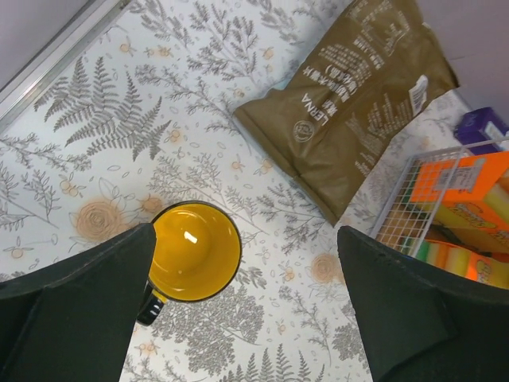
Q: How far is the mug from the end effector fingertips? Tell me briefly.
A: 8.3 inches in a straight line.
